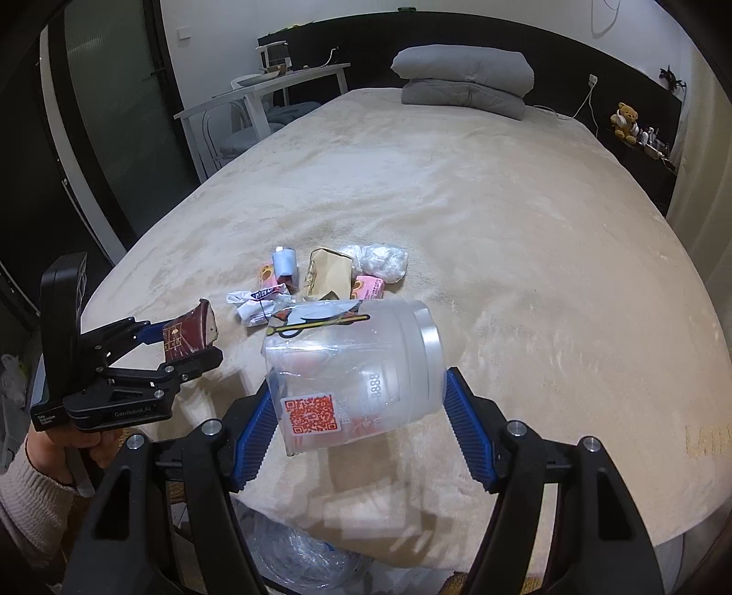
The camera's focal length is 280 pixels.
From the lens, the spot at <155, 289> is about 0.392 m away.
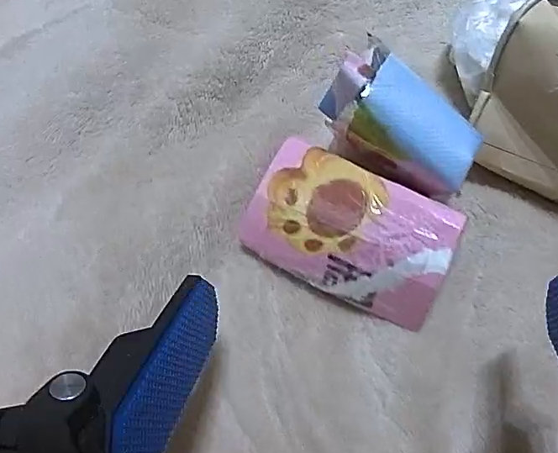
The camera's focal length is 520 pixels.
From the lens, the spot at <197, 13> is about 0.195 m away.
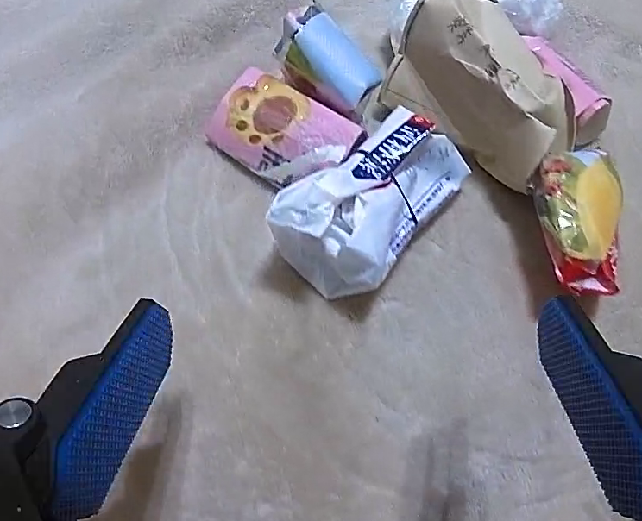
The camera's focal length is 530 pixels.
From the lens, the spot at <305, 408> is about 0.174 m away.
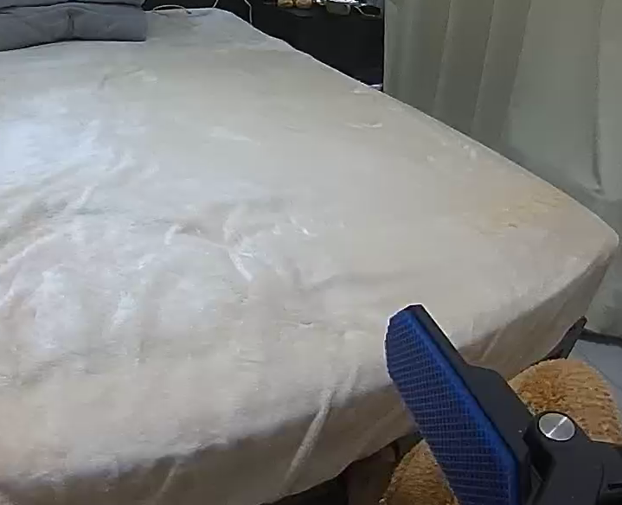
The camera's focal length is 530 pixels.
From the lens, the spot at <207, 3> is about 2.132 m away.
